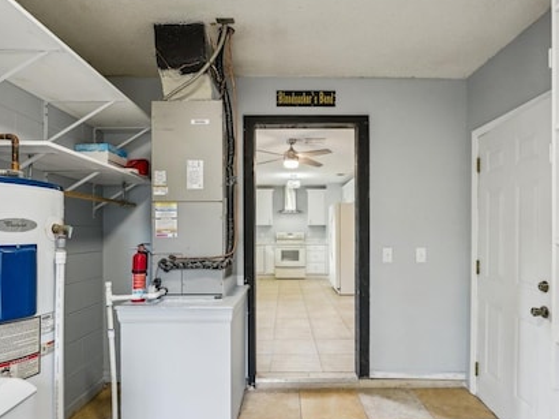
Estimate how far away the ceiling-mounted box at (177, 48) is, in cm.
219.9
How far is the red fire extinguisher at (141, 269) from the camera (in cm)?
216.0
